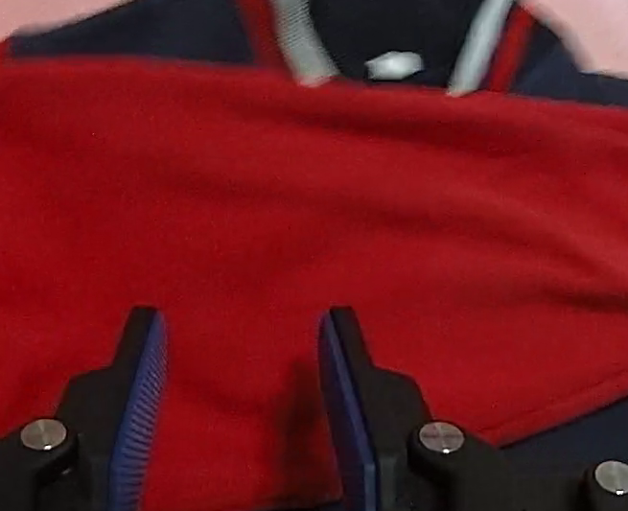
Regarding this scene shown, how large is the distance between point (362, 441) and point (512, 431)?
0.08m

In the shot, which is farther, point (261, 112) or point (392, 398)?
point (261, 112)

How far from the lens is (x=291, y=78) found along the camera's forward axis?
0.17m

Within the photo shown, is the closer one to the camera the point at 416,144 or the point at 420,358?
the point at 420,358

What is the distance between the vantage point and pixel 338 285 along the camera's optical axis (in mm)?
149

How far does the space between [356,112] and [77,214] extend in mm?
83

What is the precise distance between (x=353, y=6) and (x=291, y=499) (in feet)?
0.52

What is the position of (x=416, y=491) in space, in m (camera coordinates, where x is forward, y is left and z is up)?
(0.076, -0.015, -0.032)

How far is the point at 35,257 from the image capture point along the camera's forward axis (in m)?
0.13

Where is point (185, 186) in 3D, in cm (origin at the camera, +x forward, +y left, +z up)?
(14.5, 3.2, 1.7)

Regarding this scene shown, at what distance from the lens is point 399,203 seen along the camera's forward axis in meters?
0.16

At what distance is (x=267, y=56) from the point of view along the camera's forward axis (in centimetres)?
16.7

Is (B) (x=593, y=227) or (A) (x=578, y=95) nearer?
(B) (x=593, y=227)

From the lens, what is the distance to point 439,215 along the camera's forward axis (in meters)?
0.16

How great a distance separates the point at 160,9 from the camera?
156 mm

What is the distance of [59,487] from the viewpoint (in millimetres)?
69

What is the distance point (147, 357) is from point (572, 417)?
0.406 ft

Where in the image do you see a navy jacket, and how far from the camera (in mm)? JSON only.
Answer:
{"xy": [391, 24], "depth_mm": 198}
